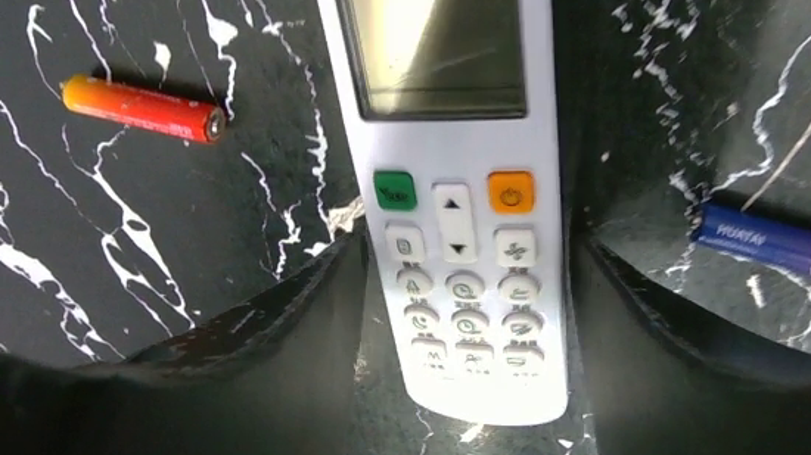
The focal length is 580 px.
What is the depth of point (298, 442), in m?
0.090
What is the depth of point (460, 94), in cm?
11.6
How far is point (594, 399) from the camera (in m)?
0.122
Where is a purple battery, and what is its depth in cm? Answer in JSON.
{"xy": [771, 243], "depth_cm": 13.1}
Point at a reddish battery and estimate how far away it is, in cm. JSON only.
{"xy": [192, 120], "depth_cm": 14.9}
